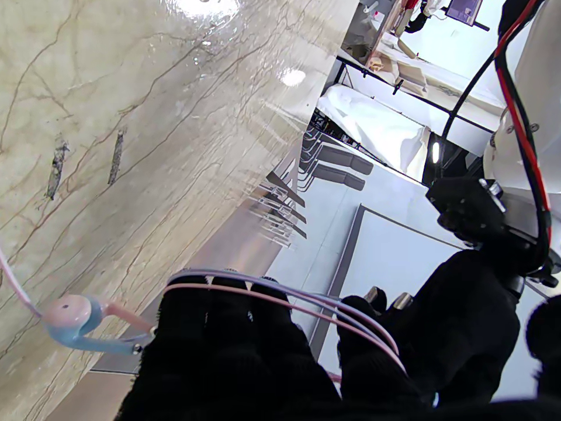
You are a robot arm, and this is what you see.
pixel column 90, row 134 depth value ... 9.0 inches
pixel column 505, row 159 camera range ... 9.5 inches
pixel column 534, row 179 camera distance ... 7.9 inches
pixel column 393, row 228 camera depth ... 42.0 inches
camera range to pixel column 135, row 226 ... 13.9 inches
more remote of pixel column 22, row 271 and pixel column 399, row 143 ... pixel column 399, row 143
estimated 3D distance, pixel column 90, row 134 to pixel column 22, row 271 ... 4.3 inches
